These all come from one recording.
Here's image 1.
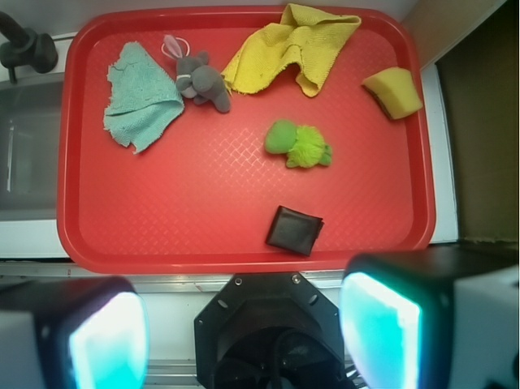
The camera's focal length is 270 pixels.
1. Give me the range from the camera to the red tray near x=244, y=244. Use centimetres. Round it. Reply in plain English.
About 29 cm from the camera.
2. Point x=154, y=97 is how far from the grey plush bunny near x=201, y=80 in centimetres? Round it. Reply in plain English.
My estimate is 7 cm.
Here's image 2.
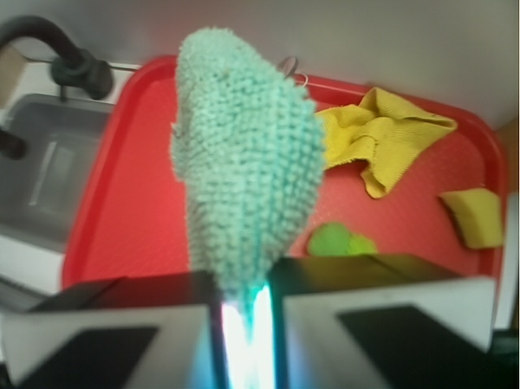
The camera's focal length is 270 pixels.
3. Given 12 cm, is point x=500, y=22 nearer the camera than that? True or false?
False
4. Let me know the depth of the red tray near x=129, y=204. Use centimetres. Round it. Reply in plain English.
Roughly 28 cm from the viewpoint.
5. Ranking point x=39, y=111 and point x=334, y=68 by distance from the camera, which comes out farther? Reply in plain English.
Point x=39, y=111, by depth.
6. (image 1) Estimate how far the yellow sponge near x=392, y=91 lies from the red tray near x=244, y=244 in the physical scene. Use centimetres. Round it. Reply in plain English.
Around 23 cm, point to point.
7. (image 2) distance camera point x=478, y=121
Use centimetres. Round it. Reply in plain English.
About 25 cm from the camera.
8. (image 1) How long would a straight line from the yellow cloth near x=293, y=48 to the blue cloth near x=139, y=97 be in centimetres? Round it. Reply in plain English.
About 18 cm.
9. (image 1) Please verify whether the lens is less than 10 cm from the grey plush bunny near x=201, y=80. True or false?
False
